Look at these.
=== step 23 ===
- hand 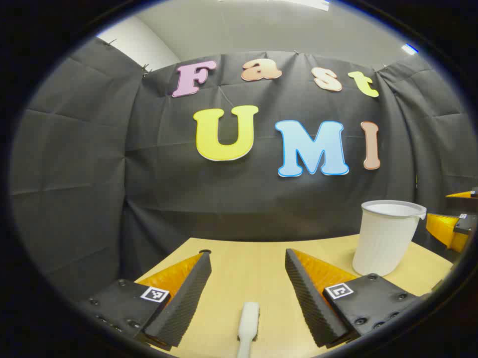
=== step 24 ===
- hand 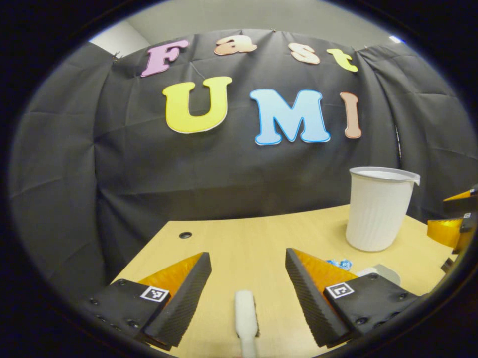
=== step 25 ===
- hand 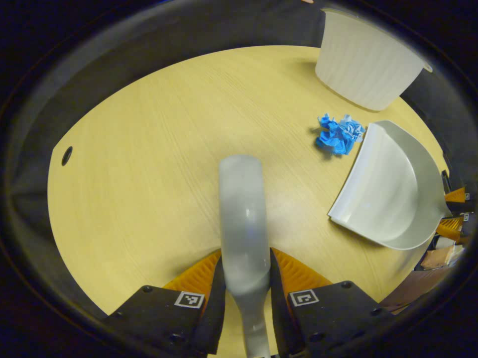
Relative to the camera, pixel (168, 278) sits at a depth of 0.135 meters.
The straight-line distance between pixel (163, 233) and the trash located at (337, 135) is 0.249 meters.
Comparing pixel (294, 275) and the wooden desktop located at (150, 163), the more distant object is the wooden desktop located at (150, 163).
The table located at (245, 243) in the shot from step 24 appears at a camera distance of 0.510 meters.
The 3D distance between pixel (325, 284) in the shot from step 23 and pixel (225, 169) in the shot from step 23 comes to 0.745 meters.
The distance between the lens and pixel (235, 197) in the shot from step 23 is 0.785 meters.
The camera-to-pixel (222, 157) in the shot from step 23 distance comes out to 0.793 meters.
